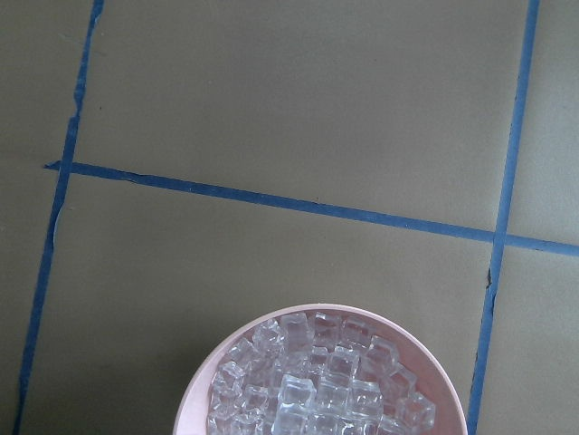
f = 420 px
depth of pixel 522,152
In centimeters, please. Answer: It's roughly 39.1 cm from the lens.
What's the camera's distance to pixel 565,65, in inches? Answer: About 15.6 in from the camera.
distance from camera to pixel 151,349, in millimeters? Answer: Pixel 151,349 sits about 378 mm away.
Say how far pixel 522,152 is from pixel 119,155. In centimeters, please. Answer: The distance is about 37.3 cm.
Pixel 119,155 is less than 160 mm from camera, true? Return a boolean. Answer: False
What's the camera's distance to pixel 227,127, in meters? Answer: Around 0.386 m.
